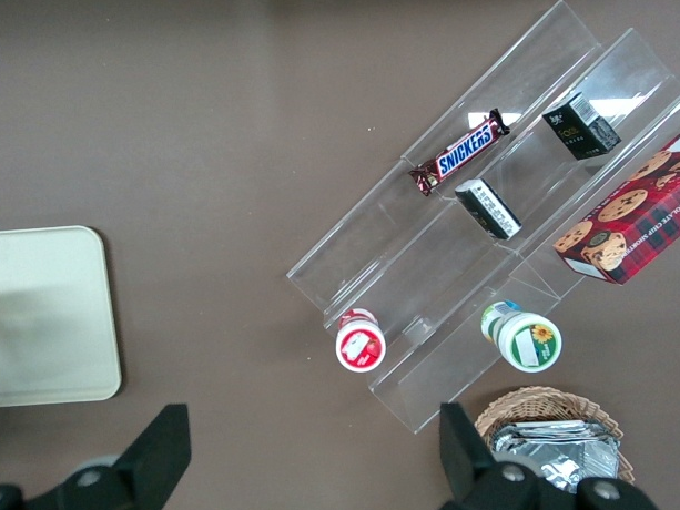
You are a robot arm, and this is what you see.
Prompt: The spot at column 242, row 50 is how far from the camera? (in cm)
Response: Somewhere near 59 cm.

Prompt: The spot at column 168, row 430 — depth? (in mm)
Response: Looks like 124 mm.

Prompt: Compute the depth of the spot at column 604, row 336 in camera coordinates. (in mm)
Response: 608 mm, roughly.

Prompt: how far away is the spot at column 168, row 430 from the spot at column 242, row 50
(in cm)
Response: 57 cm or so.

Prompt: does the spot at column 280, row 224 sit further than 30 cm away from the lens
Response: Yes

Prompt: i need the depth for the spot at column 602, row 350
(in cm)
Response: Approximately 61 cm.

